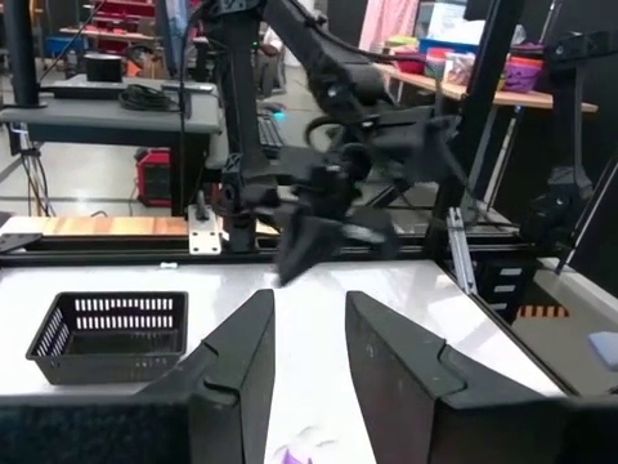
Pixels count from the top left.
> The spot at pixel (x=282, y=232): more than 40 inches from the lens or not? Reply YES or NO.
NO
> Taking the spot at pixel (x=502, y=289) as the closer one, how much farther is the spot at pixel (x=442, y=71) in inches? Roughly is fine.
61 inches
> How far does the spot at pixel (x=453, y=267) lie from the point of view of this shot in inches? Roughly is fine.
30 inches
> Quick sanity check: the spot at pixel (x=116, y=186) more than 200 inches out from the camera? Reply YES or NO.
NO
